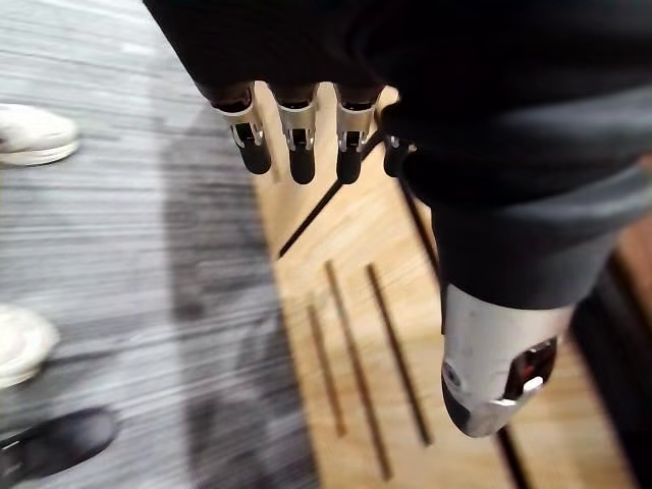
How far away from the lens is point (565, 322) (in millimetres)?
74

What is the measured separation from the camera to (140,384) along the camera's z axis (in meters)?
0.519

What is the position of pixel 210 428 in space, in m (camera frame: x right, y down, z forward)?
(-0.219, 0.308, 0.540)

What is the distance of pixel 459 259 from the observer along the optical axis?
7.3 cm

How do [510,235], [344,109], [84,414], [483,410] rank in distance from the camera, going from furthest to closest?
[84,414] → [344,109] → [483,410] → [510,235]

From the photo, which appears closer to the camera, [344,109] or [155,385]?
[344,109]

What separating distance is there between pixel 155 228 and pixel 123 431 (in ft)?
1.193

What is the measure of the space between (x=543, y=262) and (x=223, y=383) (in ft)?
2.033

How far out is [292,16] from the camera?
0.215ft

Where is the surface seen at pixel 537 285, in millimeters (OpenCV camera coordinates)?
(43, 7, 66)

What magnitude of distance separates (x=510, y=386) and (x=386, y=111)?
7.7 centimetres

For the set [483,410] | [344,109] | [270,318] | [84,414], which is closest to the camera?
[483,410]

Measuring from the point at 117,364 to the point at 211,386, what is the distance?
15.7 cm

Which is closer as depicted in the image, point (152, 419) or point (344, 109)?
point (344, 109)

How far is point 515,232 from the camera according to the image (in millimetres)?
60

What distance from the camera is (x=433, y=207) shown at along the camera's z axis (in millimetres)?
72

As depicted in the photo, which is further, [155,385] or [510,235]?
[155,385]

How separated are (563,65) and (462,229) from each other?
0.032 metres

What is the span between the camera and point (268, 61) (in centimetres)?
8.2

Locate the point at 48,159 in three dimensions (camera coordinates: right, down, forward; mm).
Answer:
(-549, -179, 586)

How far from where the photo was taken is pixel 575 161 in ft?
0.170

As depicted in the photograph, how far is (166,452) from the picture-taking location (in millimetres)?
501
